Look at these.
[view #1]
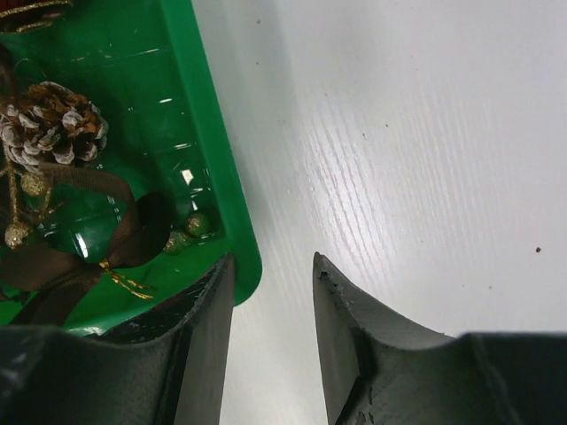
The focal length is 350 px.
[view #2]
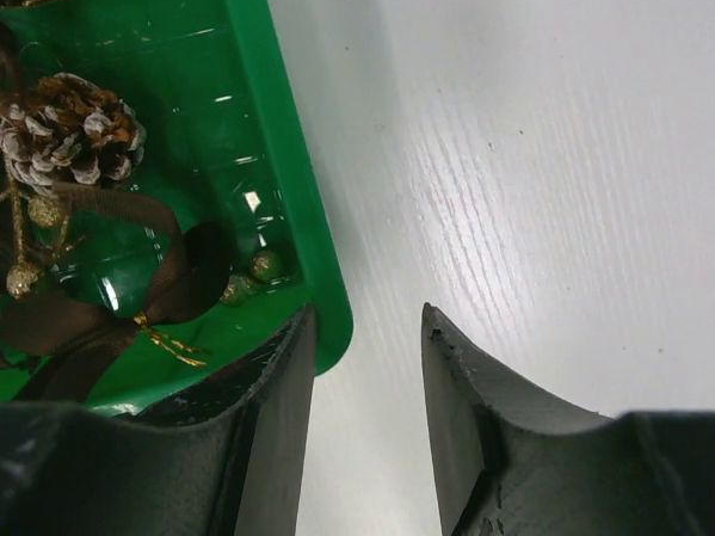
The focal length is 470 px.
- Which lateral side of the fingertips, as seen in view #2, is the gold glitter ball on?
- Left
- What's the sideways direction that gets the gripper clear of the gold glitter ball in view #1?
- Right
